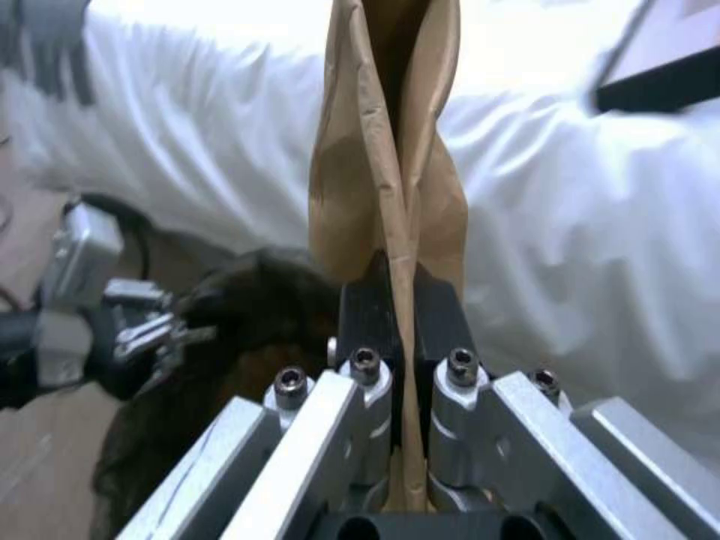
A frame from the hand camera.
Distance of point (284,267) from the lens (cm)? Round it.
32
Distance of point (391,328) from the lens (cm)? Round it.
10
Distance of point (432,95) from the lens (cm)? Round it.
12
Distance of the bin located at (247,301) from the lens (cm)? Round it.
35
